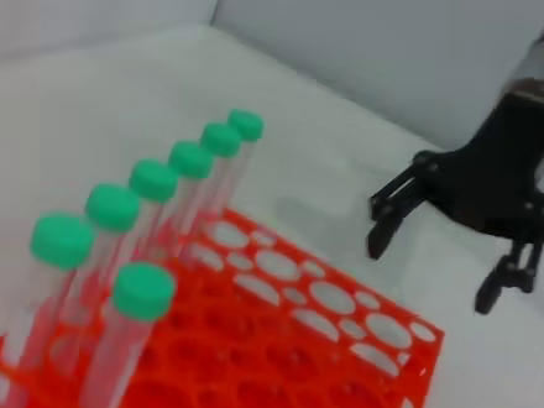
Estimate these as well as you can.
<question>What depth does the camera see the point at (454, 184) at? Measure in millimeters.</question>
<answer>about 500 millimeters</answer>
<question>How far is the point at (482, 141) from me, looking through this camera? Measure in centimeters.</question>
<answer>about 51.0 centimeters</answer>
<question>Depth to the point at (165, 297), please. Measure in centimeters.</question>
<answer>about 26.3 centimeters</answer>
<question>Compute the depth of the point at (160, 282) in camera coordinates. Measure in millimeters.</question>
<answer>about 265 millimeters</answer>
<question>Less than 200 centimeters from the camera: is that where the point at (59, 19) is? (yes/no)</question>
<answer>yes</answer>
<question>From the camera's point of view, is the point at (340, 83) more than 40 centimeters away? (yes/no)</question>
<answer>yes</answer>
